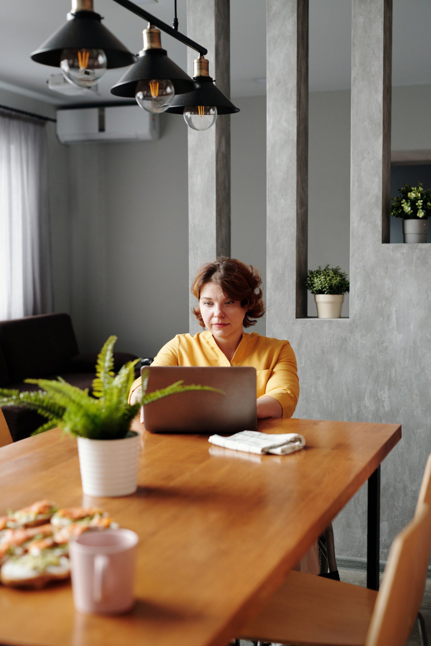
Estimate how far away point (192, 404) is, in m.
1.79
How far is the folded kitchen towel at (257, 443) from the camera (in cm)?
166.1
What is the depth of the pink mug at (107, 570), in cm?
85.1
